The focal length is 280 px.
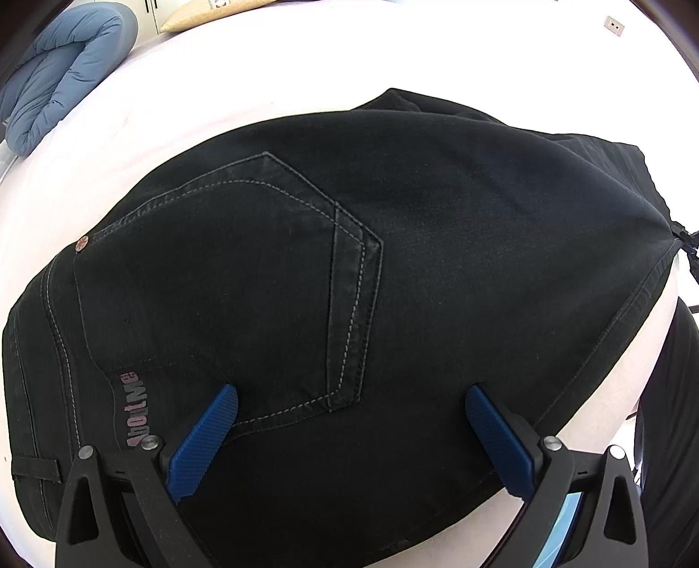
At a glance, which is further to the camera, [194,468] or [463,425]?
[463,425]

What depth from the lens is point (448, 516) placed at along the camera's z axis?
0.287 ft

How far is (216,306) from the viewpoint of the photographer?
11.7 centimetres

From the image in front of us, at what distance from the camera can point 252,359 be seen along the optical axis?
0.113m

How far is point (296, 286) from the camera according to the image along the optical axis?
121 millimetres

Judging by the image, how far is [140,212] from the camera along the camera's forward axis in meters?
0.125

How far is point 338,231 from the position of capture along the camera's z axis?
0.416 feet

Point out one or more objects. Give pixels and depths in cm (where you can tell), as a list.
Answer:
- bed [305,61]
- back pocket [243,281]: 12.0 cm
- beige pillow [216,11]
- blue quilt [59,70]
- black pants [395,272]: 12.2 cm

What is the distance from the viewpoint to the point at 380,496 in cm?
9.4

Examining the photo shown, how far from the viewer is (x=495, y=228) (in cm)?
13.0

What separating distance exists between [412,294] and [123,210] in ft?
0.592

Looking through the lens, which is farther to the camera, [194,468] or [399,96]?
[399,96]

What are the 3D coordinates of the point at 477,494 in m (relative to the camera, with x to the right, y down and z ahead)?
(0.060, 0.096, 0.090)

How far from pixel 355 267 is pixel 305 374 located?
52mm

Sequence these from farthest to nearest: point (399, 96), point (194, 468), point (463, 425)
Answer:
1. point (399, 96)
2. point (463, 425)
3. point (194, 468)

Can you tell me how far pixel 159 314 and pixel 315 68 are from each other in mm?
301

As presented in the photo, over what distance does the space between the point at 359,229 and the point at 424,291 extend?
41mm

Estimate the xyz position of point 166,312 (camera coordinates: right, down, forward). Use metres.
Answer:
(-0.092, 0.013, 0.116)
